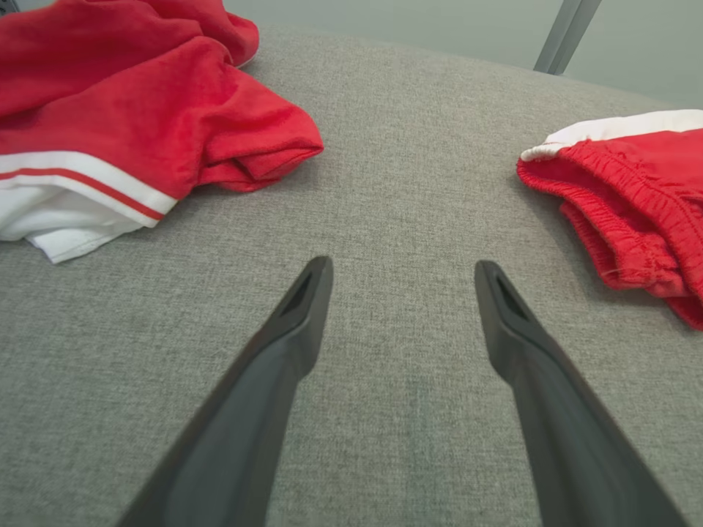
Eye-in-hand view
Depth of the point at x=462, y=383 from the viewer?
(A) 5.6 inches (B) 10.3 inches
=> (A)
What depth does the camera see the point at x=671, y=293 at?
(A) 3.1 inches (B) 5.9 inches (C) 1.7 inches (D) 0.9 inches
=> (B)
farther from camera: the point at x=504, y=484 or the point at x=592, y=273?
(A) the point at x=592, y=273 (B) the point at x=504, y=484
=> (A)
